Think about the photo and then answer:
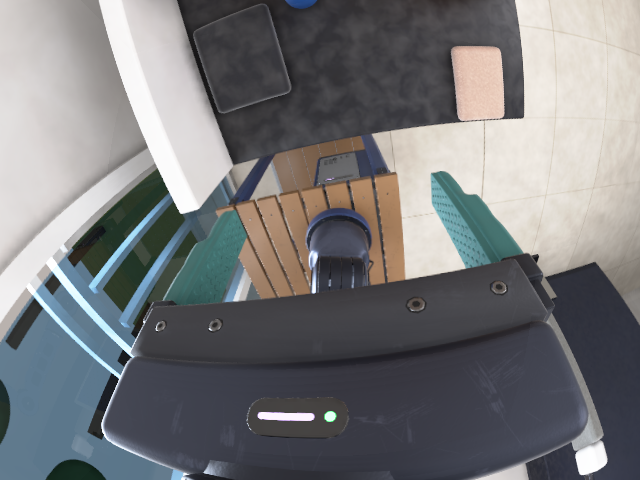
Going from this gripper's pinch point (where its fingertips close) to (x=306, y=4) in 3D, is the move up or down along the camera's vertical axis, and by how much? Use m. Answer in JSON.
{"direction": "up", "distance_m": 0.446}

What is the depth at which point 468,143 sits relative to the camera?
1432mm

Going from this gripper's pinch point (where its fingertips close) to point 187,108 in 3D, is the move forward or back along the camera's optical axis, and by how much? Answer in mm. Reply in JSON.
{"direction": "forward", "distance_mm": 320}

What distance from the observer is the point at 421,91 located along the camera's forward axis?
0.532m

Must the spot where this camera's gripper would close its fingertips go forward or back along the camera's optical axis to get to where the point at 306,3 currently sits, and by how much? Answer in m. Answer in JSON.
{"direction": "forward", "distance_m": 0.245}

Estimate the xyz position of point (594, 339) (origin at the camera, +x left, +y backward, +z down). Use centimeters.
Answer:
(-230.4, -137.4, 83.5)

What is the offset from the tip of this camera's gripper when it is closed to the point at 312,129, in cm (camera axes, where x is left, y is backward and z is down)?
(2.4, -45.5, -23.8)

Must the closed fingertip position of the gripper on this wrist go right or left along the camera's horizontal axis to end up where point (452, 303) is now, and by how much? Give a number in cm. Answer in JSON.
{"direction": "right", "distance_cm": 2.2}

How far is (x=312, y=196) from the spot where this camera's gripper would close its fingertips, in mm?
638

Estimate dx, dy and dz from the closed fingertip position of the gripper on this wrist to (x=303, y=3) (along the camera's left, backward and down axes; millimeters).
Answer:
(39, -240, -434)

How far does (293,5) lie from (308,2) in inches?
1.37

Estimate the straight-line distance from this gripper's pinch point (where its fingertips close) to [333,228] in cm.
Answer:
59.6

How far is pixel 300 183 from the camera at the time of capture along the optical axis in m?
1.493

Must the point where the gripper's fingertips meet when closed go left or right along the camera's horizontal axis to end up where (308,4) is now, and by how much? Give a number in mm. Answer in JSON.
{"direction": "left", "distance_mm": 30}

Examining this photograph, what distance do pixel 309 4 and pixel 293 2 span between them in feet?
0.171

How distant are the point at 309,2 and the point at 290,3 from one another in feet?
0.122

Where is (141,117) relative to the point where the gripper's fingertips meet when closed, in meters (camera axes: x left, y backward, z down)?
(0.320, -0.229, -0.196)

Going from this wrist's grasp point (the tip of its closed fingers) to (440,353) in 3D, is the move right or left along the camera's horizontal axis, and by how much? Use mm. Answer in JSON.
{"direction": "right", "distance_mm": 16}

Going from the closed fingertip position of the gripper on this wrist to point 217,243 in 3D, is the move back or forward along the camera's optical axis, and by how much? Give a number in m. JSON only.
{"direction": "back", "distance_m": 0.021}

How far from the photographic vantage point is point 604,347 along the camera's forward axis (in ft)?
4.175
